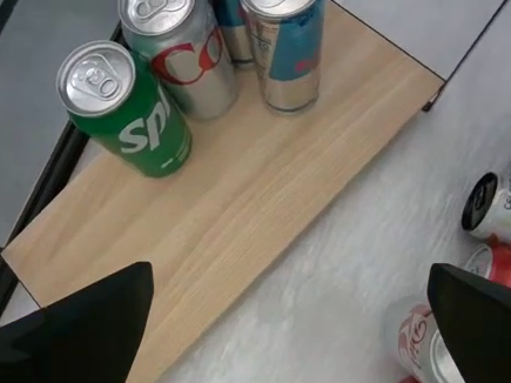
Suppose a light puff of air blows the green can seen at (125, 113) slightly toward the camera's right. Do the green can seen at (125, 113) and the blue-tab can seen at (287, 21) end up closer together or further apart?
closer together

Which of the green can seen at (125, 113) or the blue-tab can seen at (287, 21) would a right-to-left scan of the image pass over first?
the blue-tab can

If the photo is rotated 90 degrees clockwise, which ends up farther right: the green can seen at (125, 113) or the blue-tab can seen at (287, 21)?
the blue-tab can

